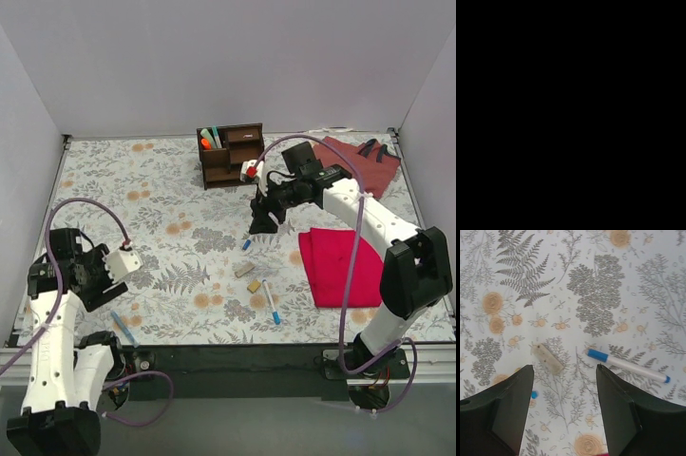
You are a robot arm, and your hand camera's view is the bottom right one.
Operator: What advance is still needed to bring the fingertips level with the tan eraser at [548, 358]?
a. 0.09 m b. 0.20 m c. 0.04 m
Robot: a
Operator: Side offset from my fingertips to the tan eraser at [548, 358]?
a. 0.03 m right b. 0.03 m left
Robot: b
